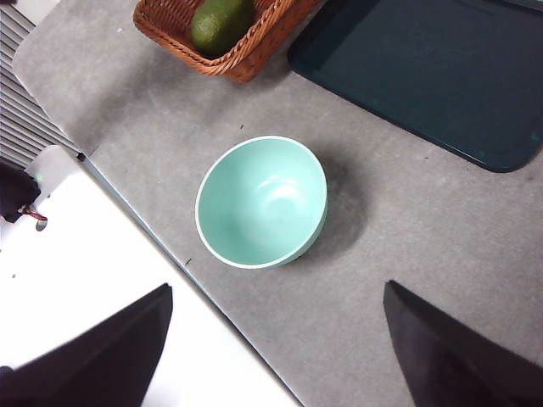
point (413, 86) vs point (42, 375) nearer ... point (42, 375)
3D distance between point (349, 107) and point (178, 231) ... 22.1 cm
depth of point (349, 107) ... 39.0 cm
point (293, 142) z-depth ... 33.0 cm
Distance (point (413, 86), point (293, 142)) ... 13.6 cm
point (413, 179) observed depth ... 34.0 cm
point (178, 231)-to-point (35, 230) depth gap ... 7.7 cm
